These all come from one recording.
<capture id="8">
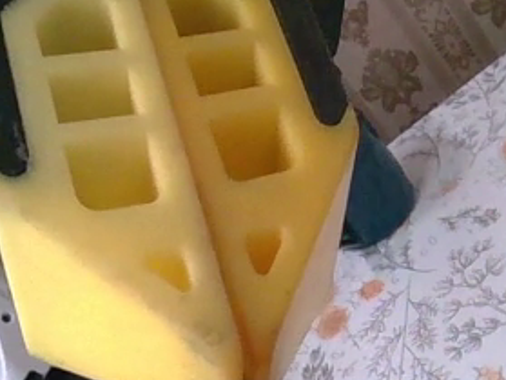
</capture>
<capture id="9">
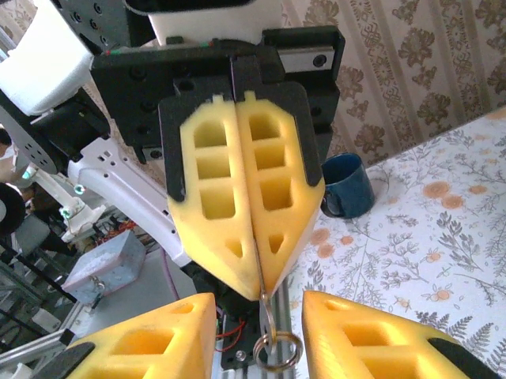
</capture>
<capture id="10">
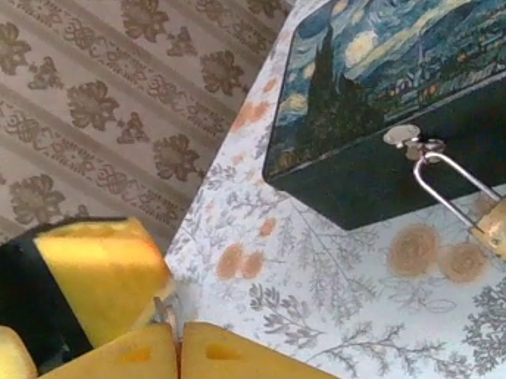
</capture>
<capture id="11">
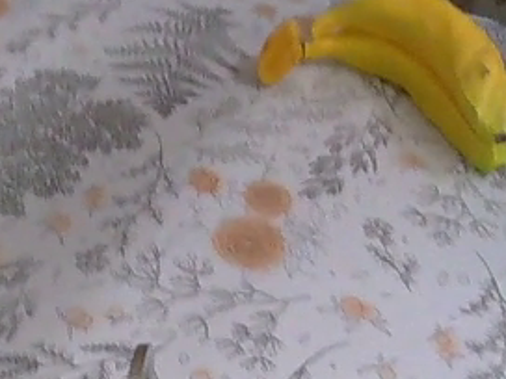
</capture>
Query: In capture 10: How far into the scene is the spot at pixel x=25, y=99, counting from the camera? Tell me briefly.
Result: Depth: 68.3 centimetres.
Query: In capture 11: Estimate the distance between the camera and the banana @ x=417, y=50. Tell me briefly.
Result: 51.3 centimetres.
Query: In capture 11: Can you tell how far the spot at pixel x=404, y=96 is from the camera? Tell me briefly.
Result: Roughly 54.3 centimetres.
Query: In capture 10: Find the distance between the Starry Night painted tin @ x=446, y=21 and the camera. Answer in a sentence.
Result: That's 36.1 centimetres.
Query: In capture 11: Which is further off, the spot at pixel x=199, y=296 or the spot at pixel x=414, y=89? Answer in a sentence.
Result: That would be the spot at pixel x=414, y=89.
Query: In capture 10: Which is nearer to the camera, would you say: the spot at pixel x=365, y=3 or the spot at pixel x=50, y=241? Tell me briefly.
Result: Looks like the spot at pixel x=50, y=241.
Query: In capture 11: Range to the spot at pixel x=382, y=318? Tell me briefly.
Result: Around 37.9 centimetres.
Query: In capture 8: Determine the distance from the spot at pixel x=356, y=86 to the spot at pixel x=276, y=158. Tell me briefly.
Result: Best guess: 65.6 centimetres.
